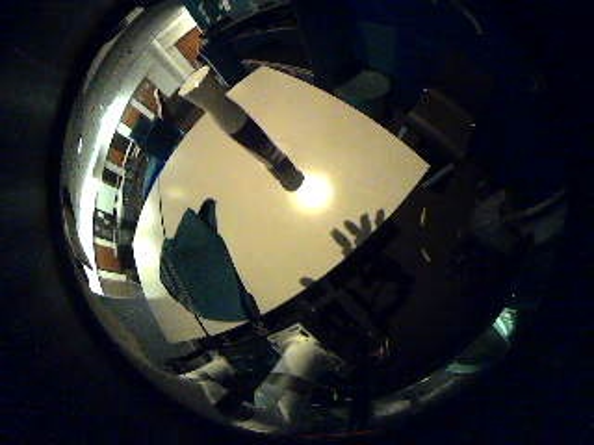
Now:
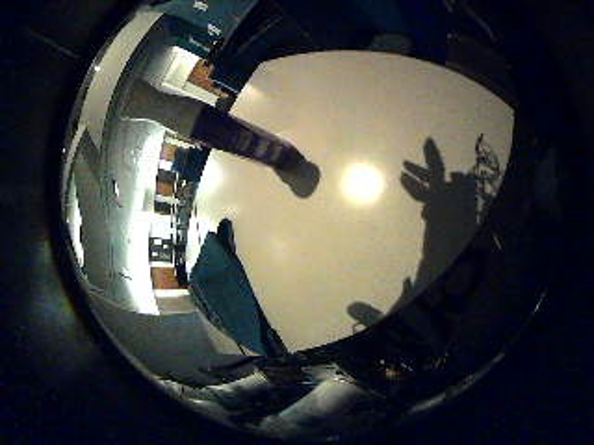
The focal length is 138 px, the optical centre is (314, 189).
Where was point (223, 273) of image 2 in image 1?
[205, 247]
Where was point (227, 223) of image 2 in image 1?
[210, 203]
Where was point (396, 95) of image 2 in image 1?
[357, 144]
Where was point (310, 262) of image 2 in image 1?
[291, 231]
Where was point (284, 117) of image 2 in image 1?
[282, 131]
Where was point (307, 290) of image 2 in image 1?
[286, 250]
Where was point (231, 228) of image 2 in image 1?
[214, 209]
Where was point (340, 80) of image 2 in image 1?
[328, 121]
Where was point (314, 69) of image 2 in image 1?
[311, 102]
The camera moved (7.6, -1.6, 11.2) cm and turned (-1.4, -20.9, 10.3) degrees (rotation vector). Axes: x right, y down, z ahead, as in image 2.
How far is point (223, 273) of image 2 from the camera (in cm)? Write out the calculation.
Match in image 1: (205, 247)
Lens distortion: too large to triangulate
Estimated depth ~ 24.9 cm
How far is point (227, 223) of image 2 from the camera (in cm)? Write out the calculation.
Match in image 1: (210, 203)
Lens distortion: too large to triangulate
Estimated depth ~ 30.7 cm
